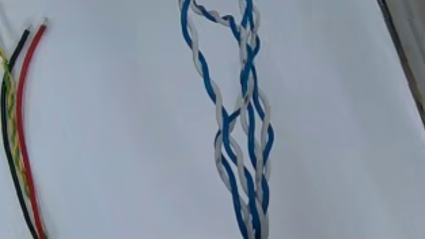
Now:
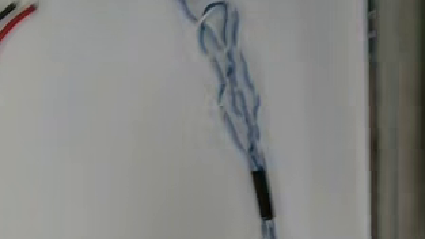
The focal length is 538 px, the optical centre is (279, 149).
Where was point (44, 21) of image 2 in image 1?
[58, 37]
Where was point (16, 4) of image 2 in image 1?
[29, 29]
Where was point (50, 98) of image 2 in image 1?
[87, 105]
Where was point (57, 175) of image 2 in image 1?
[117, 175]
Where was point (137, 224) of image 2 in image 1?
[203, 198]
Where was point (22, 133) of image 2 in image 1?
[74, 146]
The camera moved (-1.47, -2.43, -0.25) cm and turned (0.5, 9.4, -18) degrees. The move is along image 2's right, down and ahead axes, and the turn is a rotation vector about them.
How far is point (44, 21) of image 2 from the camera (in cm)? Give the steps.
In image 1: (58, 37)
Lens distortion: small
Corrected for the turn = (58, 37) rotated by (-0.5, -9.4, 18) degrees = (-1, -49)
Shift in y = -49 − 21 = -70 px
Pixels from centre = -49 − 149 = -198 px
Depth = (focal length × move down − pixels from centre × move ahead) / shift = (538 × (-2.43) − (-198) × (-0.25)) / (-70) = (-1307.34 − 49.5) / (-70) = -1356.84 / (-70) = 19.4 cm
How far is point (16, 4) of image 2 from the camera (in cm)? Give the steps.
In image 1: (29, 29)
Lens distortion: small
Corrected for the turn = (29, 29) rotated by (-0.5, -9.4, 18) degrees = (-30, -69)
Shift in y = -69 − 4 = -73 px
Pixels from centre = -69 − 149 = -218 px
Depth = (focal length × move down − pixels from centre × move ahead) / shift = (538 × (-2.43) − (-218) × (-0.25)) / (-73) = (-1307.34 − 54.5) / (-73) = -1361.84 / (-73) = 18.7 cm
